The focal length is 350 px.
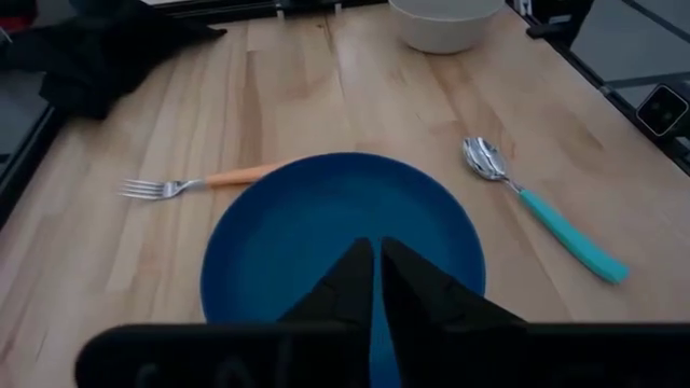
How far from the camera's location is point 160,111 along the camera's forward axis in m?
0.474

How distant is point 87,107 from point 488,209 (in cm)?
51.5

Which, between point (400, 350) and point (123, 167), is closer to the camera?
point (400, 350)

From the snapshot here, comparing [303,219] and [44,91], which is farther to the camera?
[44,91]

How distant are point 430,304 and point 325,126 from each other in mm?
388

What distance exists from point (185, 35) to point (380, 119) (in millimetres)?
414

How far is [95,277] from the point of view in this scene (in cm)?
29.0

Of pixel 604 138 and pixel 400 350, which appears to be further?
pixel 604 138

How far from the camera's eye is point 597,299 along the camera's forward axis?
273mm

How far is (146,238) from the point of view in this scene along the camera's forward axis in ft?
1.036

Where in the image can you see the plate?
(344, 243)

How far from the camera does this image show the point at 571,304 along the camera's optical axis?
270 mm

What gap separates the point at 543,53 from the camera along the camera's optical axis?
1.675 feet

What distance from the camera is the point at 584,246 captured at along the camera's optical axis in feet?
0.961

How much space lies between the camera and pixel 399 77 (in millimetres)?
498

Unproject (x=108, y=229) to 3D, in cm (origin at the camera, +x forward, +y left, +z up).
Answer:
(32.2, 22.3, -2.9)

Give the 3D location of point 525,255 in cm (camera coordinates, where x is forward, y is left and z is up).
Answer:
(29.6, -15.1, -5.0)

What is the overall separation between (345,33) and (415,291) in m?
0.597
